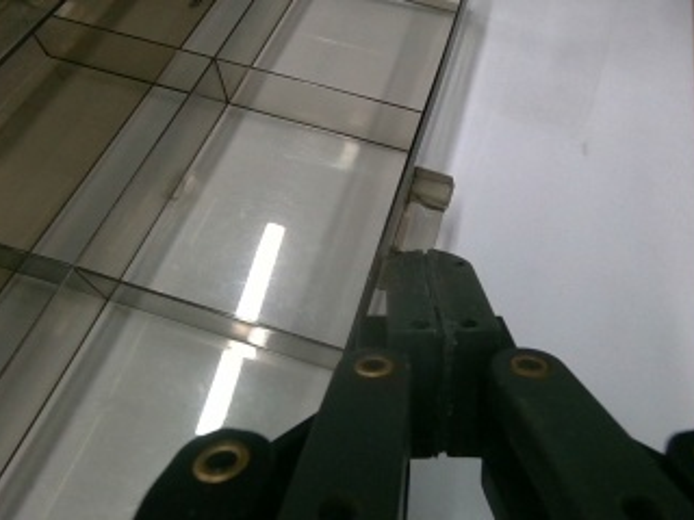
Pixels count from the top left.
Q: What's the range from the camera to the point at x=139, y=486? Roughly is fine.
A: 11 centimeters.
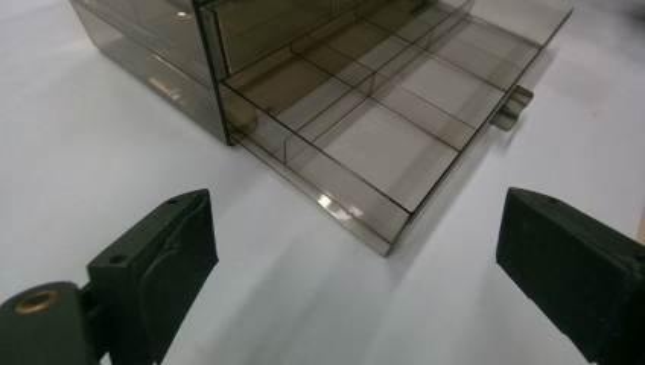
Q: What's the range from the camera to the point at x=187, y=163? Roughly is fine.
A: 16 centimeters.
